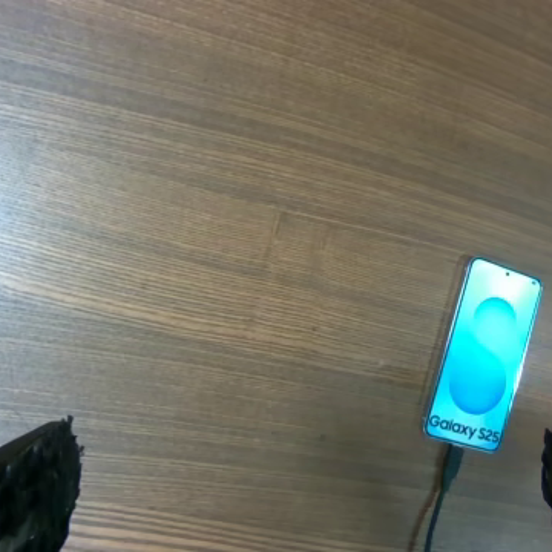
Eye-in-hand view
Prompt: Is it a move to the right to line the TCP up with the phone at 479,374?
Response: yes

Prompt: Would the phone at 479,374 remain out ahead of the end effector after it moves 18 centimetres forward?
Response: yes

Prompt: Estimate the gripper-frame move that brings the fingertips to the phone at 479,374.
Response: right: 12.5 centimetres, then down: 17.1 centimetres, then forward: 25.0 centimetres

